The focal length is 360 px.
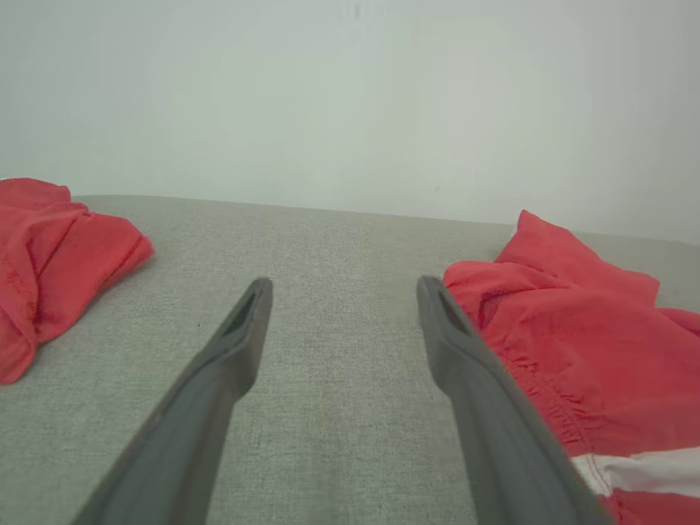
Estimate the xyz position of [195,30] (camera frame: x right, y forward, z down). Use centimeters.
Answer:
(-21.9, 49.8, -33.0)

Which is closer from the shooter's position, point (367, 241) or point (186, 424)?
point (186, 424)

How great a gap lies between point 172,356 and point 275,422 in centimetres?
8.1

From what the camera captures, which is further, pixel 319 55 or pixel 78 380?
pixel 319 55

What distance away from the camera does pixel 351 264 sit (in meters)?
0.332

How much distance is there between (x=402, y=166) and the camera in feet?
2.030

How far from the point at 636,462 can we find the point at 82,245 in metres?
0.368

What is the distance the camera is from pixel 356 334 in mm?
252

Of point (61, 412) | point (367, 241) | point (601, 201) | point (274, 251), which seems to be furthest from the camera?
point (601, 201)

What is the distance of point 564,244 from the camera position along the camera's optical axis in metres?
0.340

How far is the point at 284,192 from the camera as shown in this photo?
0.616 meters

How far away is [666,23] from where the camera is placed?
555 millimetres

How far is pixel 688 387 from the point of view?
23.6cm

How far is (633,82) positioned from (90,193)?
935mm

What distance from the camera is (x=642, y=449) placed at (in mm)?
171

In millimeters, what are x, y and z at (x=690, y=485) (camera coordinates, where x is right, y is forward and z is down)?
(178, 172, 116)

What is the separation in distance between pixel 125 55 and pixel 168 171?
0.171m

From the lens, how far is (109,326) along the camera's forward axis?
0.231 m

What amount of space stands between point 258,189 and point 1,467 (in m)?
0.508

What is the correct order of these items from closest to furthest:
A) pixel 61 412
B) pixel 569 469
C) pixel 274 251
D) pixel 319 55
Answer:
pixel 569 469, pixel 61 412, pixel 274 251, pixel 319 55

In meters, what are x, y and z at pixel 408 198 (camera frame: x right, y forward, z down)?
(0.106, 0.647, -0.115)

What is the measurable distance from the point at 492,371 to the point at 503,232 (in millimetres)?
433

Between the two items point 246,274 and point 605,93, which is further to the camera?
point 605,93
